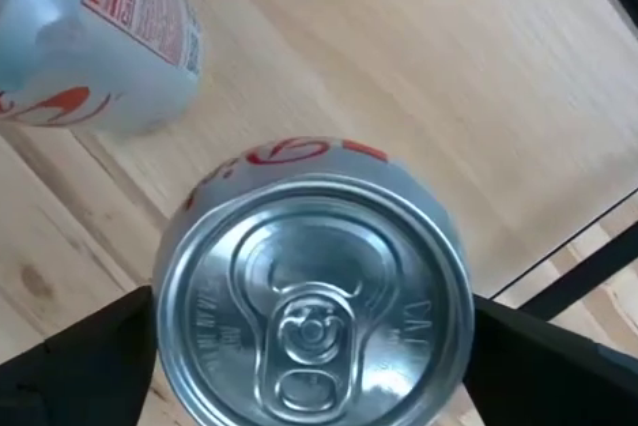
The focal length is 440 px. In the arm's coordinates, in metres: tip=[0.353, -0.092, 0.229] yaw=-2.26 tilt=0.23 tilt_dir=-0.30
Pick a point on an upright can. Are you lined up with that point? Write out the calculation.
Upright can: at (313, 312)
Going straight down, the gripper lands at: (313, 305)
Error right in the picture ≈ 0.000 m
Error up in the picture ≈ 0.005 m
Picture right, in the arm's axes = (cos(yaw), sin(yaw)) = (cos(-2.26), sin(-2.26)) = (-0.636, -0.772)
Picture up, in the arm's axes = (-sin(yaw), cos(yaw)) = (0.772, -0.636)
Move = error right × picture right + error up × picture up = 0.000 × (-0.636, -0.772) + 0.005 × (0.772, -0.636) = (0.004, -0.003) m
Goal = tip + move = (0.353, -0.092) + (0.004, -0.003) = (0.357, -0.095) m
Length of the move = √(0.004² + (-0.003)²) = 0.005 m
Lined up (within 0.02 m)? 0.005 < 0.02, so yes
